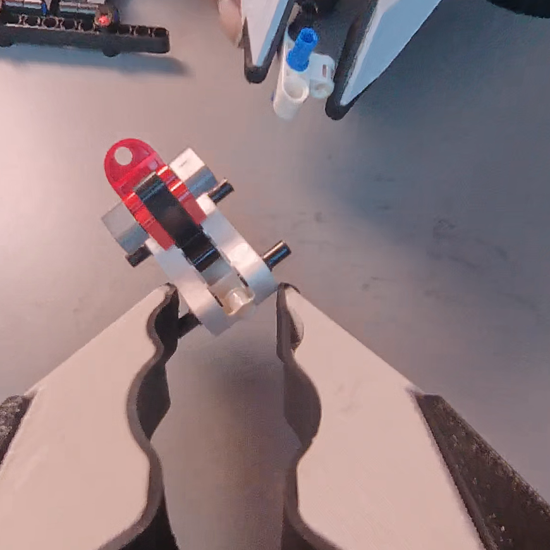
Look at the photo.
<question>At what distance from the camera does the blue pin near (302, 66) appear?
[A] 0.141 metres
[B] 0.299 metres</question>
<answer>A</answer>
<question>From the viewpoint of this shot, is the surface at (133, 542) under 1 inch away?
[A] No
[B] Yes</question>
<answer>A</answer>
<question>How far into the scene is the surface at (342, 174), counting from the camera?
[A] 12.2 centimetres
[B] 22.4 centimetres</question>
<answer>B</answer>
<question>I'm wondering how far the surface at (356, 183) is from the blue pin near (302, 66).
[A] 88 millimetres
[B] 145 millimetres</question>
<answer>A</answer>
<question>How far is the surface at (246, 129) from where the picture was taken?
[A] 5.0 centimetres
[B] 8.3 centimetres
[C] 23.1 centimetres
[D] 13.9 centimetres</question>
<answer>C</answer>
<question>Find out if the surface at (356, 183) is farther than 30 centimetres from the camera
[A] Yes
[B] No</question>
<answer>B</answer>
